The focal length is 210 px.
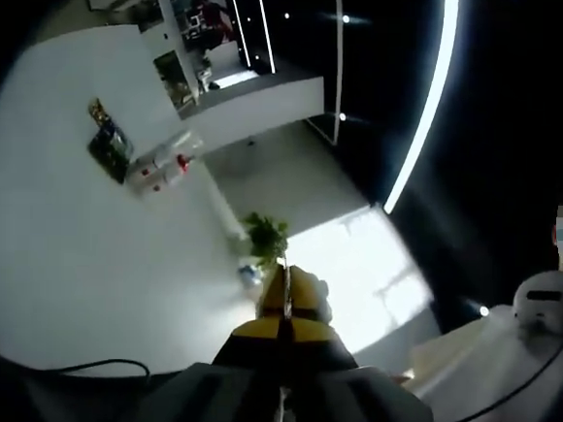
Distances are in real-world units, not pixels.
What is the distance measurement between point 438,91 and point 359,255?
216.3 centimetres

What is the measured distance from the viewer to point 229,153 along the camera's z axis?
3569 millimetres

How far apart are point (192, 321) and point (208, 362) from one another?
0.105 meters

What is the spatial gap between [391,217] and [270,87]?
8.414 feet

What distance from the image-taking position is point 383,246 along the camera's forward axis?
8.412ft

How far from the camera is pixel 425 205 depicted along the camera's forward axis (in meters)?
2.294

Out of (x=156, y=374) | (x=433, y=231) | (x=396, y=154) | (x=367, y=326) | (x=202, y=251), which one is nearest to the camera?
(x=156, y=374)

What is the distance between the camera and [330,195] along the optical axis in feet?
9.942

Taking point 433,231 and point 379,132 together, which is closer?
point 433,231

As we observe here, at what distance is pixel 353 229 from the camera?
8.999 ft

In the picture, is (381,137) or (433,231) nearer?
(433,231)

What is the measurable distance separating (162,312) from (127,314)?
0.100 metres

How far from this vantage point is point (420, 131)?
1428mm

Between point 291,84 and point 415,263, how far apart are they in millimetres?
3060

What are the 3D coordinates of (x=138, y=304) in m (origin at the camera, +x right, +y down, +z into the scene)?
(-0.242, 0.150, 0.255)

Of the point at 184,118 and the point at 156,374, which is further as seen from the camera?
the point at 184,118

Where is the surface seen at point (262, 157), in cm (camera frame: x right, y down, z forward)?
(-32.9, -92.5, 347.1)

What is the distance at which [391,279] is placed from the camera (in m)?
2.315

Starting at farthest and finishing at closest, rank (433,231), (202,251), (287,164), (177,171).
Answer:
(287,164)
(433,231)
(202,251)
(177,171)

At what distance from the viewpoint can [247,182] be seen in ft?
10.551

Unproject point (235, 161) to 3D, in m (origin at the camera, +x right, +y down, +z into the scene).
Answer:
(-0.804, -0.867, 3.457)

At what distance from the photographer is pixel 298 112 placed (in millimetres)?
2890

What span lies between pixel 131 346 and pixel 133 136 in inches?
19.63
